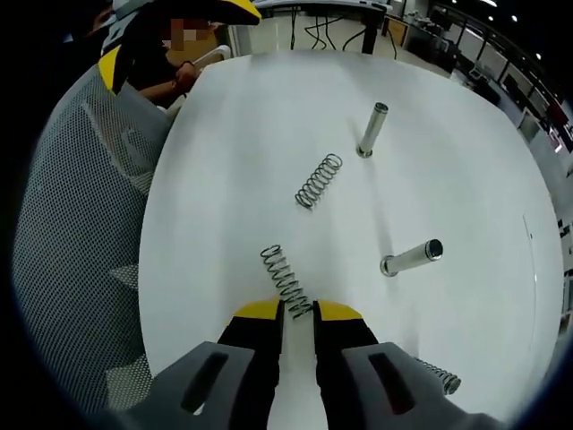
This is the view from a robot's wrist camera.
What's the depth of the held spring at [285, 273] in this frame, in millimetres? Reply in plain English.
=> The z-distance from the camera to the held spring at [285, 273] is 132 mm.
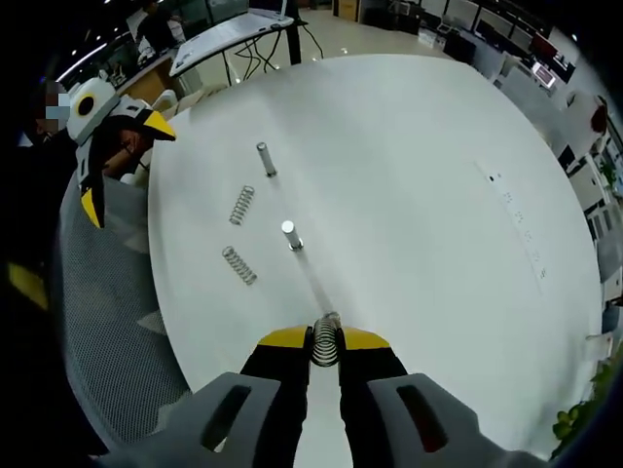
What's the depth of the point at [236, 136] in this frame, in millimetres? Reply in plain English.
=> The z-distance from the camera to the point at [236, 136] is 307 mm.
